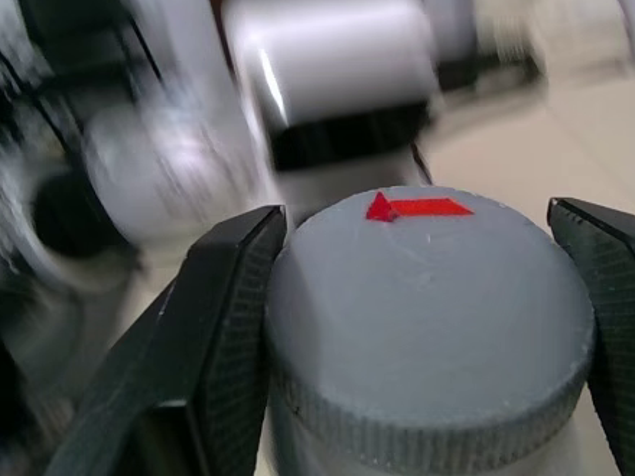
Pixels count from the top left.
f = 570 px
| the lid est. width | 4.4cm. |
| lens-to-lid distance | 7.5cm. |
